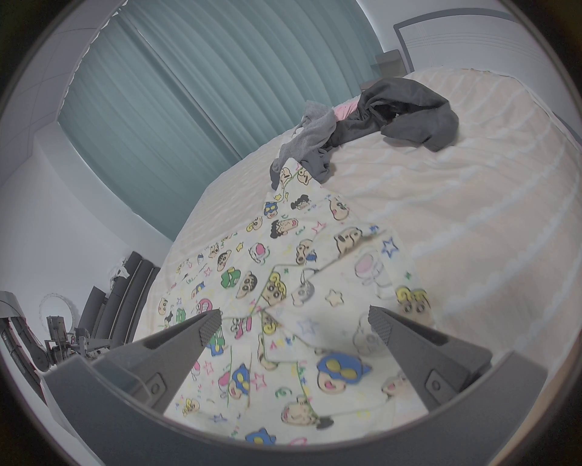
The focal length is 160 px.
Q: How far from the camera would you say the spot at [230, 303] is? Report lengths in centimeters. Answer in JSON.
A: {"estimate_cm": 24.0}
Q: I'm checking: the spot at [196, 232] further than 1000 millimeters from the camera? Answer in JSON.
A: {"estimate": false}
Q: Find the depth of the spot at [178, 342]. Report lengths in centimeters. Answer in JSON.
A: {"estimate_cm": 5.0}
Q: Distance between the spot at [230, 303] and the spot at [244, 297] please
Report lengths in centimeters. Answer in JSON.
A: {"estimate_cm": 3.1}
